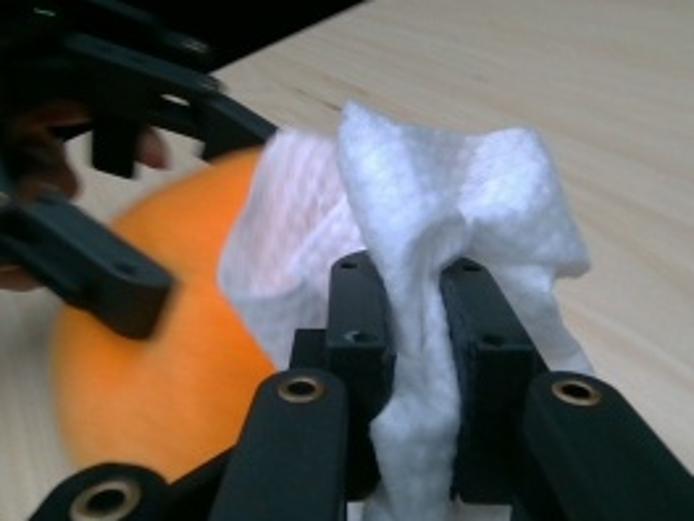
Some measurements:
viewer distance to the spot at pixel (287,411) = 65 millimeters
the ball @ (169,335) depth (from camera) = 111 millimeters
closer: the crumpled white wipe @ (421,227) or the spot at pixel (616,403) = the spot at pixel (616,403)
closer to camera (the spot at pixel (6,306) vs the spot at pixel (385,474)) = the spot at pixel (385,474)
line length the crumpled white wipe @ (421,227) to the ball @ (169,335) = 54 millimeters
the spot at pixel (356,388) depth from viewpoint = 75 millimeters
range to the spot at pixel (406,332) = 86 millimeters
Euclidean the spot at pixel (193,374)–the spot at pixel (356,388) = 41 millimeters
